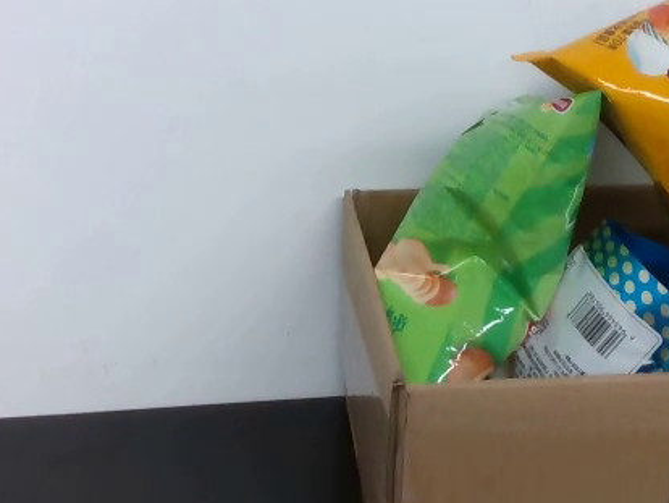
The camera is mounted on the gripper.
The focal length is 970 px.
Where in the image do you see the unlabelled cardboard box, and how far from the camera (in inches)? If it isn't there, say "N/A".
(535, 494), 17 inches
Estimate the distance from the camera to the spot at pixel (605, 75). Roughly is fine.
17 inches
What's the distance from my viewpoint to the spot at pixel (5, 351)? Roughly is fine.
24 inches
